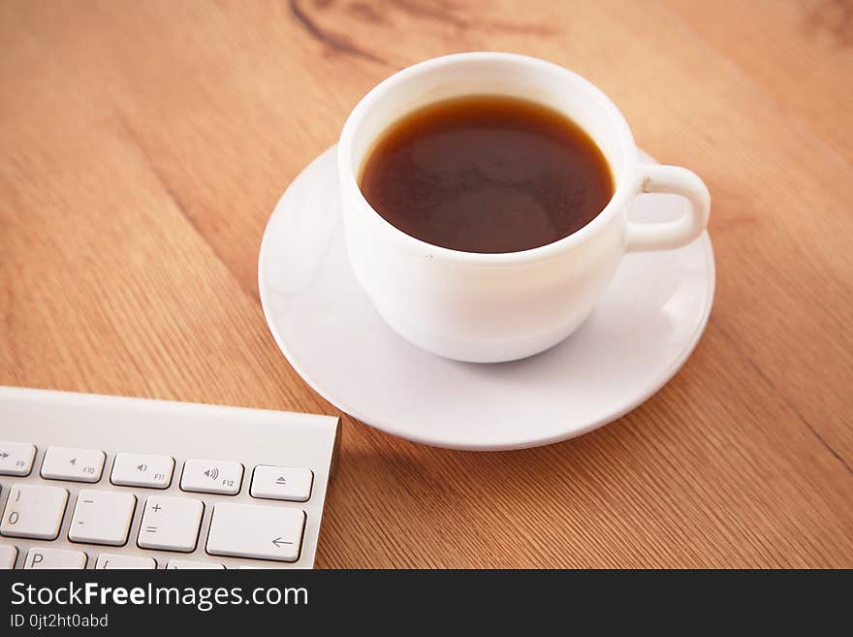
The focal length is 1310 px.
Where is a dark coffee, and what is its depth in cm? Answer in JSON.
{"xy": [487, 175], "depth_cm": 41.2}
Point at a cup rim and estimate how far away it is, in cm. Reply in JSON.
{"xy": [491, 258], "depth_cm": 36.2}
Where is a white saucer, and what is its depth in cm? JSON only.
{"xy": [456, 388], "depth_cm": 39.9}
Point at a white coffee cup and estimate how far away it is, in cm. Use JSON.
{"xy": [513, 279], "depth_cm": 36.6}
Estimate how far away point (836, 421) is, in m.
0.406
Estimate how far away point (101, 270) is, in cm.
44.4
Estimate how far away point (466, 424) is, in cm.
38.9
